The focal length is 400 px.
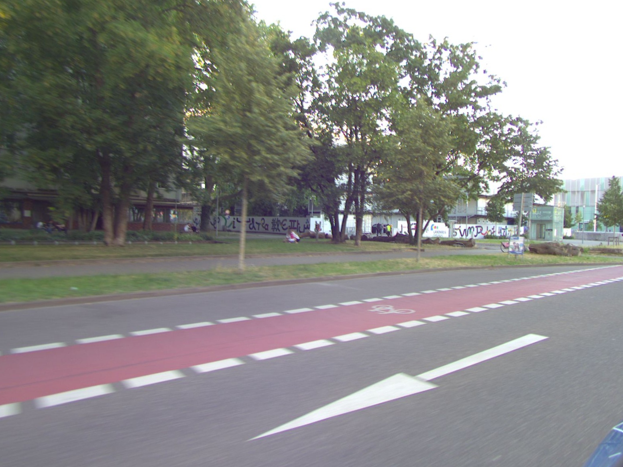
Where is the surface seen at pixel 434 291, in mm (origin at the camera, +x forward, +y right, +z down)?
(10161, 3120, 1404)

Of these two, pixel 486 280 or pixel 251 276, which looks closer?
pixel 251 276

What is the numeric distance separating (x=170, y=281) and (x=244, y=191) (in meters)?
3.45

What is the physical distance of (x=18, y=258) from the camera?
1244cm

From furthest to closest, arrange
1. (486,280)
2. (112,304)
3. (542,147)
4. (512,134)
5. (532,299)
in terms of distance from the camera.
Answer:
1. (512,134)
2. (542,147)
3. (486,280)
4. (532,299)
5. (112,304)

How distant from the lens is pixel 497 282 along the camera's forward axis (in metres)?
12.1

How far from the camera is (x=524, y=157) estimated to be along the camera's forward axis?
2356 centimetres

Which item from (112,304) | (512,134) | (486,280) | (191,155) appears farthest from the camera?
(512,134)

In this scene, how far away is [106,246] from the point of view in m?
16.1

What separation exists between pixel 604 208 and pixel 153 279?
39.4 m

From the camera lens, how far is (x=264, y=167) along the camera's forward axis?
11844 millimetres

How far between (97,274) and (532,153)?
23059 mm

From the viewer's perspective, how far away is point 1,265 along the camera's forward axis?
11.7 m

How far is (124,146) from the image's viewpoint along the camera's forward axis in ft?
49.6

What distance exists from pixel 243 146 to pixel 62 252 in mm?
7407

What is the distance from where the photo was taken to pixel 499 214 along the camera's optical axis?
55816mm

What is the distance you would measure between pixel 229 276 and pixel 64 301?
420cm

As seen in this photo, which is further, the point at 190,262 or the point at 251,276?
the point at 190,262

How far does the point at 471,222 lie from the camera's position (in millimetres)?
56143

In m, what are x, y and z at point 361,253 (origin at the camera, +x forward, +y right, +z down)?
(20.92, 2.60, 1.01)

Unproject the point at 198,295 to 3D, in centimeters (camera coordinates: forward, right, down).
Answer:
(897, -257, 135)

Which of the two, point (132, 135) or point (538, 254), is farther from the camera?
point (538, 254)

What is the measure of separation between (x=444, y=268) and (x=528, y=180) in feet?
36.0
